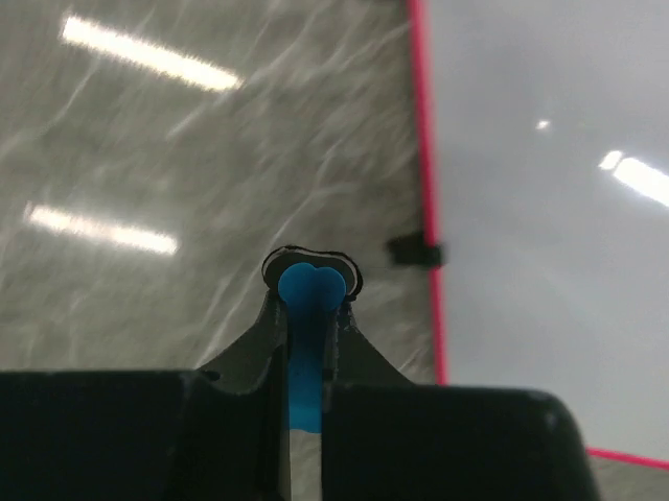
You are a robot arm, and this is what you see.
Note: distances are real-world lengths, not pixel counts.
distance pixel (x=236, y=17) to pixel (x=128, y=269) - 0.150 metres.
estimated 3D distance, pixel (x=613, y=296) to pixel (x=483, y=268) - 0.066 metres.
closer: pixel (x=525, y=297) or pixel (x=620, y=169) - Pixel (x=620, y=169).
